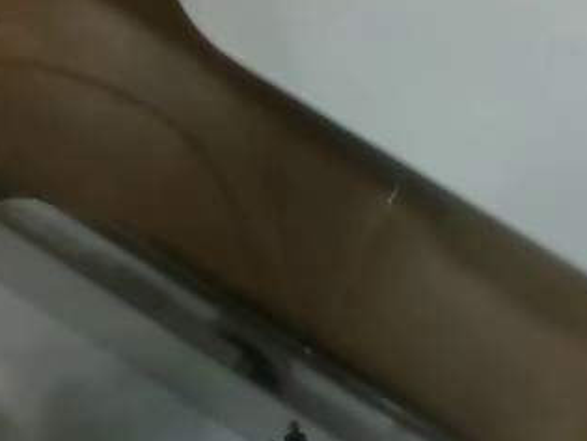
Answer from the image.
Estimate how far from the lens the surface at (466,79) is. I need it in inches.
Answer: ~14.2 inches
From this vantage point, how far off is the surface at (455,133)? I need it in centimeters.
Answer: ~36.0 centimeters
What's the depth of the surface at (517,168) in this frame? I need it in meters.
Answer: ~0.358 meters
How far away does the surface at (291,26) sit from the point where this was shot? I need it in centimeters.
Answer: ~37.2 centimeters
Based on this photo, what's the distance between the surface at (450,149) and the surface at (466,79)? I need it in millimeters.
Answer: ~23 millimeters
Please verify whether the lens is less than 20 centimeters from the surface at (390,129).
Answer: no
